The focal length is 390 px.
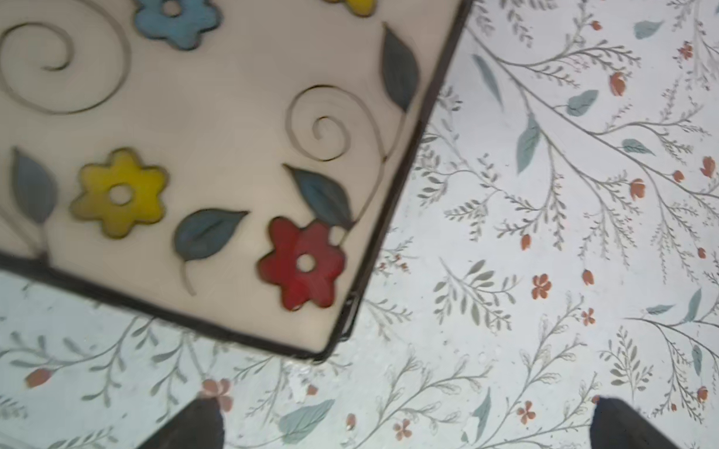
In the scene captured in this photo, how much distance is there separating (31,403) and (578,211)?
326 millimetres

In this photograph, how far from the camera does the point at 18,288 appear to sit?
213 mm

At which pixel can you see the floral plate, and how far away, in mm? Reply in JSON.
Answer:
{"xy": [169, 92], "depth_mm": 186}

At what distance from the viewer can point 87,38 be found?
179 mm

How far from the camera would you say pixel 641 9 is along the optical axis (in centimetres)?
26.3

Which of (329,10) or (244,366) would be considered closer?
(329,10)

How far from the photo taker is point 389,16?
7.82 inches

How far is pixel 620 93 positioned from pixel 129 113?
306 millimetres

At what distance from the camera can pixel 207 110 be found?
0.619ft

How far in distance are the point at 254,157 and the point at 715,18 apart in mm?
370

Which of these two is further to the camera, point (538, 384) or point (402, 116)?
point (538, 384)

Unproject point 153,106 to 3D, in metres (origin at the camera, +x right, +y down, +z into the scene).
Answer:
(-0.090, -0.050, 0.185)

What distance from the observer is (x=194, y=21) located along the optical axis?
0.186 metres

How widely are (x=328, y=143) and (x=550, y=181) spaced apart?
0.522 feet

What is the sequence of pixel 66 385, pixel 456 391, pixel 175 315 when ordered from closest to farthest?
1. pixel 175 315
2. pixel 66 385
3. pixel 456 391

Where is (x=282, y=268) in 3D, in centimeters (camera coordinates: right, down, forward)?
(-3.5, 1.9, 19.4)

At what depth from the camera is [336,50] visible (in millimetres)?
196

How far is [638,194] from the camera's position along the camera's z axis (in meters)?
0.271
